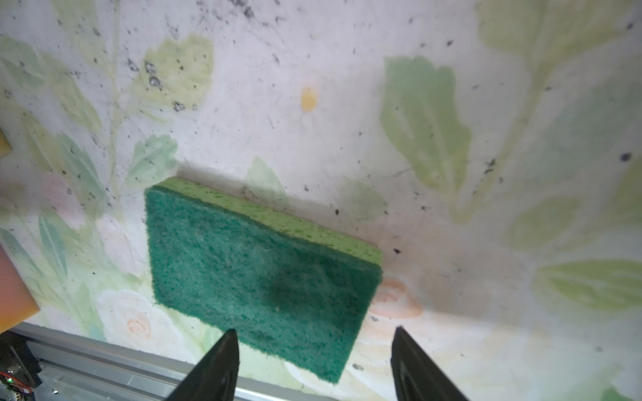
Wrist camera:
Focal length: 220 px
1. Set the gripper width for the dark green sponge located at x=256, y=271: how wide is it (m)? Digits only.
0.072
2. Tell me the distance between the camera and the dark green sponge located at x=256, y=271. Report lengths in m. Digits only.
0.105
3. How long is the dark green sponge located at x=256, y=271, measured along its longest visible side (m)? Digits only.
0.115
